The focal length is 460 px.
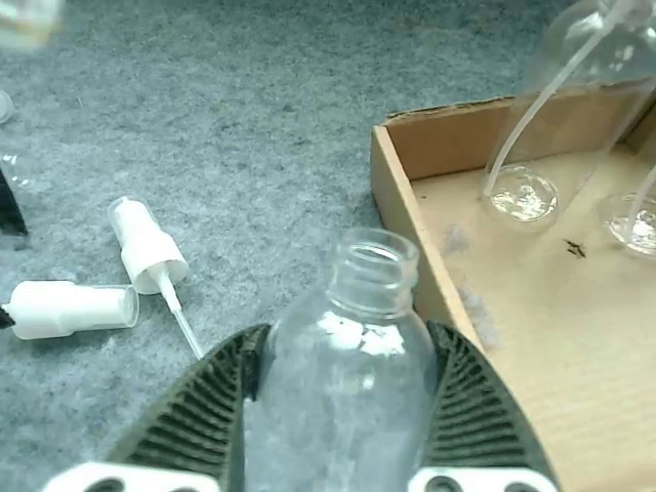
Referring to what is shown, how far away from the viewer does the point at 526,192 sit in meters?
0.23

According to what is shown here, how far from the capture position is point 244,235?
215 millimetres

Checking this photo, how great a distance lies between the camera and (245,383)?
0.330 ft

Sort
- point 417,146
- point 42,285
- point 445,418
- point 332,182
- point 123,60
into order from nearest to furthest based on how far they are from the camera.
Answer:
1. point 445,418
2. point 42,285
3. point 417,146
4. point 332,182
5. point 123,60

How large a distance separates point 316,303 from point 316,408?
0.073ft

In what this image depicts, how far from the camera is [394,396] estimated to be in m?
0.09

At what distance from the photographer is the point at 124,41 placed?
0.955 feet

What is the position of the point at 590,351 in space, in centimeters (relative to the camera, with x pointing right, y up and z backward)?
(10.0, -4.2, -18.5)

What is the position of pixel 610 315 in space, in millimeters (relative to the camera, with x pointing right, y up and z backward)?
(113, -29, -194)

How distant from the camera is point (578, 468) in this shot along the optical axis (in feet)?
0.53

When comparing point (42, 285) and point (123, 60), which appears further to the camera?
point (123, 60)

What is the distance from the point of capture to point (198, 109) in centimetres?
26.0

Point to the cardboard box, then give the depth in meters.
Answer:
[395,196], 0.184 meters

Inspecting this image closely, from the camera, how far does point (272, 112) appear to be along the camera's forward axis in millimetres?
259

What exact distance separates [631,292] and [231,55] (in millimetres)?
252

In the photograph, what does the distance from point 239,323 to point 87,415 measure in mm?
63

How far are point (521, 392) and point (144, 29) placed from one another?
0.30 m

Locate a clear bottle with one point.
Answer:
[374, 269]

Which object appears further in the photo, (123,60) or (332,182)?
(123,60)
